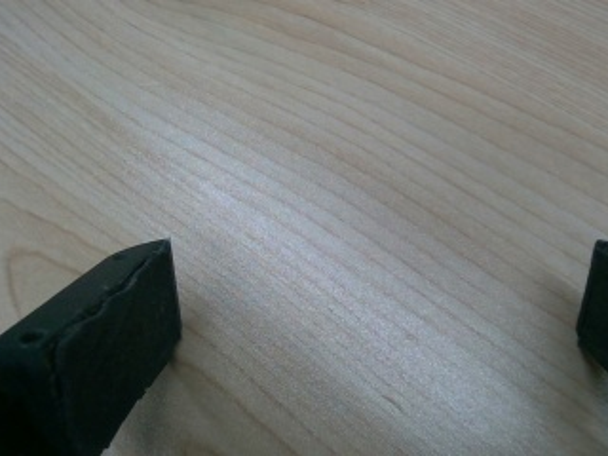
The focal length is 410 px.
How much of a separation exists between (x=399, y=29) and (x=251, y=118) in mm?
73

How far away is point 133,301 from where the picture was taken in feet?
0.255

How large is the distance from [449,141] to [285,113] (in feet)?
0.195

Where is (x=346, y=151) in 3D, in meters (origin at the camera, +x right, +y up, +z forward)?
(0.015, 0.027, 0.142)

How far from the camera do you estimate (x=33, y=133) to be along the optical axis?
15.9 centimetres

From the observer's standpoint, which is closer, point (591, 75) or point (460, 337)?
point (460, 337)

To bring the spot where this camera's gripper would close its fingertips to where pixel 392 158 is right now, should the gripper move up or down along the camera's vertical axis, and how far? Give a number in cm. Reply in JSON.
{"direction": "up", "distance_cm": 3.0}

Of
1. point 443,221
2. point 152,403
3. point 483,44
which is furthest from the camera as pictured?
point 483,44

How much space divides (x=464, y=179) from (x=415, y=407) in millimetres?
73

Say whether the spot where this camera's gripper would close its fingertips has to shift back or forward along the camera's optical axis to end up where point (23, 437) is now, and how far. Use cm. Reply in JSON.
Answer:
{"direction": "back", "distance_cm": 4.9}

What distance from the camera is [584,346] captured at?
99 mm

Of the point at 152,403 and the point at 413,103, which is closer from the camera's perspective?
the point at 152,403

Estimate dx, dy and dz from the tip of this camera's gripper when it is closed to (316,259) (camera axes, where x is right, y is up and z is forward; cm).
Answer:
(-1.5, -0.3, 1.5)

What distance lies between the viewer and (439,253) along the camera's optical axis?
0.122m

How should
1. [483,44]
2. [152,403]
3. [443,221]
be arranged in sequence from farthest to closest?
[483,44]
[443,221]
[152,403]

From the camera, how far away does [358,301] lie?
11.9 centimetres

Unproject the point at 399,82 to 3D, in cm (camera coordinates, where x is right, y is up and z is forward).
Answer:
(3.6, 5.5, 15.3)

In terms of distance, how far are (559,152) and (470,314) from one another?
0.067m

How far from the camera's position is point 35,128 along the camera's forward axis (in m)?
0.160

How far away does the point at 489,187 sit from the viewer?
0.130 m

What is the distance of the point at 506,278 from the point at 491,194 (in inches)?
1.12

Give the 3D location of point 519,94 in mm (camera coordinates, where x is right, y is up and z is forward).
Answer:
(80, 50, 145)

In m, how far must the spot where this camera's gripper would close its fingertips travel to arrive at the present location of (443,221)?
0.031

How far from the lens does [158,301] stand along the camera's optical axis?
0.086 meters

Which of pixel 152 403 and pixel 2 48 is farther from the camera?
pixel 2 48

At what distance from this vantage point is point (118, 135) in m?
0.154

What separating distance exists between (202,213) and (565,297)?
0.371ft
